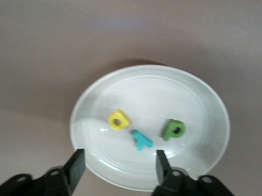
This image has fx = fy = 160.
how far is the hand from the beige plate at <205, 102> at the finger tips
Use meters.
0.114 meters
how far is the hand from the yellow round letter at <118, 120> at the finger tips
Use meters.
0.061 meters
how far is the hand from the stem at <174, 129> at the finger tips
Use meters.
0.088 meters
